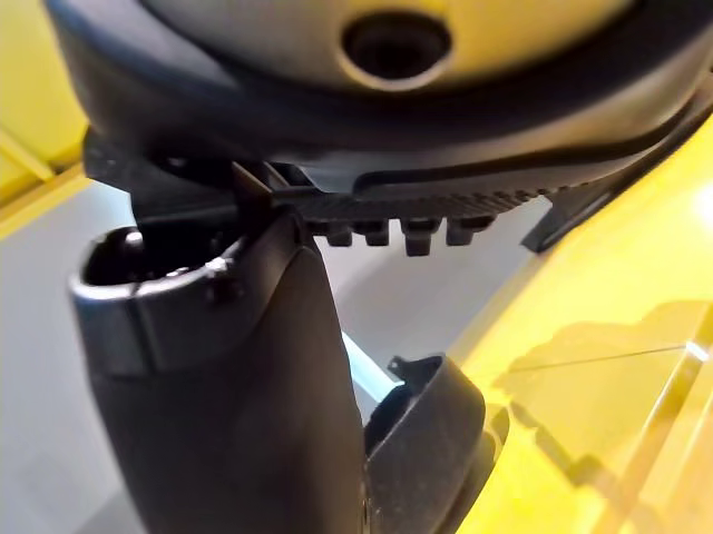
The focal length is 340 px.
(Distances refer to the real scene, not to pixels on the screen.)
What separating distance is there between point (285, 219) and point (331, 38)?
0.100 ft

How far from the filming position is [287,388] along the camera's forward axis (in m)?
0.060

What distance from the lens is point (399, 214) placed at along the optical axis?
0.255ft

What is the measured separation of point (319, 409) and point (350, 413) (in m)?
0.016

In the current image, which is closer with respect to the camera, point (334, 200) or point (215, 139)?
point (215, 139)

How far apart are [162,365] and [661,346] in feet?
0.682

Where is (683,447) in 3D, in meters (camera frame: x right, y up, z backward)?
(0.113, -0.062, -0.116)

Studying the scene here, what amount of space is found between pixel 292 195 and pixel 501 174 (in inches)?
1.73

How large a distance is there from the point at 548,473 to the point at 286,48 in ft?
0.633

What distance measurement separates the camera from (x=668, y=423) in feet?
0.419

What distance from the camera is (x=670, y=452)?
0.119m

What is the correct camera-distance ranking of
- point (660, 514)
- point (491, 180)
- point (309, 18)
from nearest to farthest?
point (309, 18) < point (491, 180) < point (660, 514)

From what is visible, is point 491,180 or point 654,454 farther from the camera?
point 654,454

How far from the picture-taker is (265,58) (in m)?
0.043

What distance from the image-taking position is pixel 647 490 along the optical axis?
4.54 inches

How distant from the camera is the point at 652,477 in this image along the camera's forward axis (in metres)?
0.117

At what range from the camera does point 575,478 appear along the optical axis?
5.63 inches

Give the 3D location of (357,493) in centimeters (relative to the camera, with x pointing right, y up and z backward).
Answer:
(-0.1, -5.6, -8.5)

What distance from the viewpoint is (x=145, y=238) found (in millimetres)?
60

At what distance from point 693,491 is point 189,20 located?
174 mm

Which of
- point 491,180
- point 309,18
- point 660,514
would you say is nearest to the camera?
point 309,18

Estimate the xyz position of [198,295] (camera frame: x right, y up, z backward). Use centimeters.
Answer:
(-2.3, -0.3, -4.7)

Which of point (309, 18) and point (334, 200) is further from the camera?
point (334, 200)
